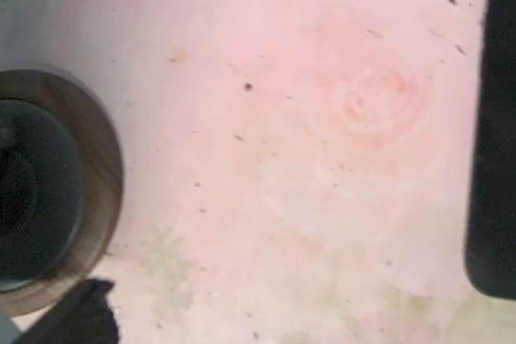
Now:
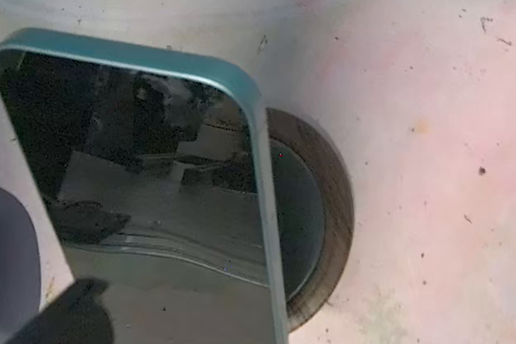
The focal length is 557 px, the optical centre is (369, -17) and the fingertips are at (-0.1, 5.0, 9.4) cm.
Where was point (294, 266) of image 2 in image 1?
[58, 225]
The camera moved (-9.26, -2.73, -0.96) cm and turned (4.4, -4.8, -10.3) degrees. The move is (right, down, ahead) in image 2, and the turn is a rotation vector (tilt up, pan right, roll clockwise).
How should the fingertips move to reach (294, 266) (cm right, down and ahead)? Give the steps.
Match in image 1: (58, 225)
Lens distortion: small
Without the rotation = (58, 225) rotated by (-4.4, 4.8, 10.3) degrees = (67, 209)
Parallax in x = 67 − 294 = -227 px
Pixels from centre = 67 − 369 = -302 px
Depth = (focal length × move right − pixels from centre × move ahead) ÷ parallax = (557 × (-9.26) − (-302) × (-0.96)) ÷ (-227) = (-5157.82 − 289.92) ÷ (-227) = -5447.74 ÷ (-227) = 24.0 cm
Right of the camera ≈ -3.2 cm
Down from the camera ≈ 11.4 cm
Offset = (right, down, depth) − fingertips = (-3.2, 11.4, 24.0) − (-0.1, 5.0, 9.4) = (-3.1, 6.4, 14.6) cm
Is that point where the fingertips would close? no
